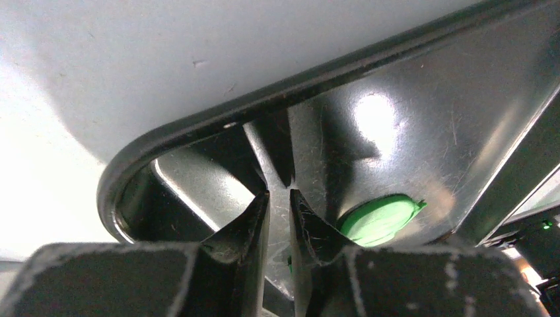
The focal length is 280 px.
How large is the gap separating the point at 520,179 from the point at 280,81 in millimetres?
220

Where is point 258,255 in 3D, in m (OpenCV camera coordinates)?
(-0.007, 0.030, 0.087)

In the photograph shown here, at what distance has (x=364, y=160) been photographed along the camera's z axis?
6.11 inches

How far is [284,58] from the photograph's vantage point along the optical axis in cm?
9.3

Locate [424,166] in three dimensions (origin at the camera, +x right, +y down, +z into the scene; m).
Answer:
(0.093, 0.004, 0.183)

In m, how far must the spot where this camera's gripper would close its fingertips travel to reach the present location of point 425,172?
0.108

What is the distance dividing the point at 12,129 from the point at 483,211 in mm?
336

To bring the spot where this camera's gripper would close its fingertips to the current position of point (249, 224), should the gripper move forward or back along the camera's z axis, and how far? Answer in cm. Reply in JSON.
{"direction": "back", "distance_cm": 5.6}

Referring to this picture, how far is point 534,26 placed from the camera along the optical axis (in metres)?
0.117

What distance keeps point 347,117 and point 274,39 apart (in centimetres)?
5.2

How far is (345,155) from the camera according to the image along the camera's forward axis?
14.7cm

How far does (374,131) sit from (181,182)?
0.305 ft

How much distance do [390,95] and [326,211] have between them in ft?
0.302

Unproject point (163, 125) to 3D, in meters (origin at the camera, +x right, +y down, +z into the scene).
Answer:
(-0.041, -0.012, 0.097)

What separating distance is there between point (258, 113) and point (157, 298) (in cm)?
7.2

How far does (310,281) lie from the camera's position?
52 millimetres

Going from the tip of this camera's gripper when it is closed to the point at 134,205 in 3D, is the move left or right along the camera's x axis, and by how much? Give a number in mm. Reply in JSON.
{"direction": "left", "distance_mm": 49}

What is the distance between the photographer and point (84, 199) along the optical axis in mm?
113

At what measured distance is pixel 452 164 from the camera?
0.195 meters

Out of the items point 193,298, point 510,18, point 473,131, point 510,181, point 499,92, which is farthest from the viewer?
point 510,181

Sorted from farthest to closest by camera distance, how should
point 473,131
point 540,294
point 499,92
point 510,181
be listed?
point 540,294, point 510,181, point 473,131, point 499,92

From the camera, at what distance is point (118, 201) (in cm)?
8.6

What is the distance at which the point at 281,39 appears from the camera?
0.288 feet

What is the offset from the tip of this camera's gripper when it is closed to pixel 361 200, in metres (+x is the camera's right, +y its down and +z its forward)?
(0.056, 0.010, 0.043)

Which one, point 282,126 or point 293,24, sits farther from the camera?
point 282,126

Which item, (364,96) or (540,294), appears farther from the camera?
(540,294)

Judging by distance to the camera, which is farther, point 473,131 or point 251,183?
point 473,131
